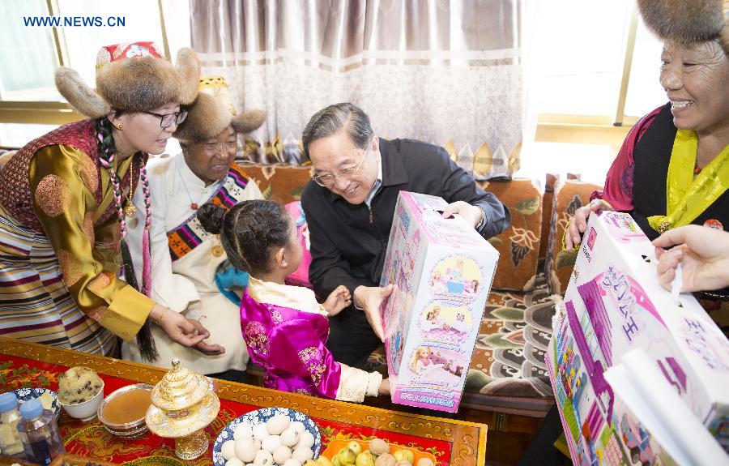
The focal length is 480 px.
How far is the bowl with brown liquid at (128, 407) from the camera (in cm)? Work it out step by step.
Edge pixels: (99, 408), (148, 408)
Physical size ≈ 13.3 cm
Apparent size = 148 - 99 = 49 px
Distance = focal length × physical size / apparent size = 480 × 13.3 / 49 = 130.3 cm
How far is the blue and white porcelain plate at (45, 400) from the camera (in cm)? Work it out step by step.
Edge pixels: (11, 392), (60, 412)
Physical size ≈ 15.0 cm
Apparent size = √((60 - 11)² + (412 - 392)²) = 53 px
Distance = focal length × physical size / apparent size = 480 × 15.0 / 53 = 135.8 cm
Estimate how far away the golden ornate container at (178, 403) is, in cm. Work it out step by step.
Edge pixels: (213, 382), (175, 450)
Physical size ≈ 18.1 cm
Apparent size = √((213 - 175)² + (450 - 382)²) = 78 px
Distance = focal length × physical size / apparent size = 480 × 18.1 / 78 = 111.4 cm
